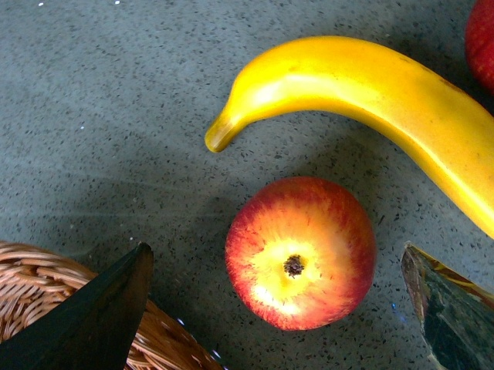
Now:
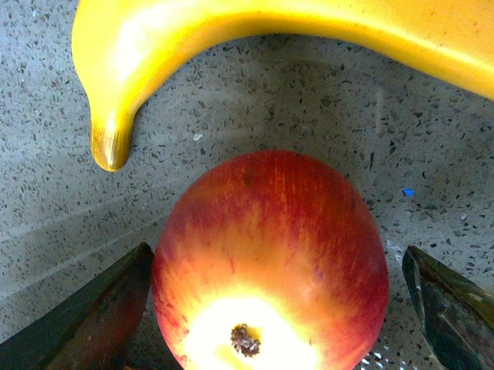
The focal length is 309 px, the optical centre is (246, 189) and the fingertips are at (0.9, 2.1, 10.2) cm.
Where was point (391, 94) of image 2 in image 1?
[409, 186]
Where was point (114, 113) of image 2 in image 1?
[239, 117]
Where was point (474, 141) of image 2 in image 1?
[445, 234]
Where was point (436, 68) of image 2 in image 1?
[441, 182]
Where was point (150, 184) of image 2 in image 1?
[229, 171]
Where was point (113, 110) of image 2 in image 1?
[239, 115]
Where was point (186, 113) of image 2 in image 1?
[278, 139]
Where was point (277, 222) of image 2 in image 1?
[337, 212]
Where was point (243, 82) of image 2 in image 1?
[324, 138]
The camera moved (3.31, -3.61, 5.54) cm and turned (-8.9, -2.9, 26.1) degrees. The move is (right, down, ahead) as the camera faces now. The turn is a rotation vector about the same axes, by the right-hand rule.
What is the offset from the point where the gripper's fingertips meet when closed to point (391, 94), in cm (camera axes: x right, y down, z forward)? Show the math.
In image 1: (409, 186)
Lens distortion: small
With the camera's turn undone = (409, 186) rotated by (8.9, 2.9, -26.1) degrees = (404, 58)
Disparity in y = 58 - 94 = -36 px
Pixels from centre = 58 - 189 = -131 px
Depth = (focal length * move down - pixels from centre * move ahead) / disparity = (309 * (-3.61) - (-131) * 5.54) / (-36) = (-1115.49 - (-725.74)) / (-36) = -389.75 / (-36) = 10.8 cm
Right of the camera = (x - centre x) * depth / focal length = (391 - 246) * 10.8 / 309 = 5.1 cm
Down from the camera = (y - centre y) * depth / focal length = (94 - 189) * 10.8 / 309 = -3.3 cm
From the fingertips = (right, down, depth) - fingertips = (5.1, -3.3, 10.8) - (0.9, 2.1, 10.2) = (4.2, -5.4, 0.6) cm
Between the fingers? no
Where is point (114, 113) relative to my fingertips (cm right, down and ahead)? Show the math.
In image 1: (239, 117)
Lens distortion: small
With the camera's turn undone = (239, 117) rotated by (8.9, 2.9, -26.1) degrees = (211, 74)
Disparity in x = 211 - 114 = 97 px
Pixels from centre = 211 - 246 = -35 px
Depth = (focal length * move right - pixels from centre * move ahead) / disparity = (309 * 3.31 - (-35) * 5.54) / 97 = (1022.79 - (-193.9)) / 97 = 1216.69 / 97 = 12.5 cm
Right of the camera = (x - centre x) * depth / focal length = (114 - 246) * 12.5 / 309 = -5.3 cm
Down from the camera = (y - centre y) * depth / focal length = (113 - 189) * 12.5 / 309 = -3.1 cm
From the fingertips = (right, down, depth) - fingertips = (-5.3, -3.1, 12.5) - (0.9, 2.1, 10.2) = (-6.2, -5.2, 2.3) cm
Between the fingers? no
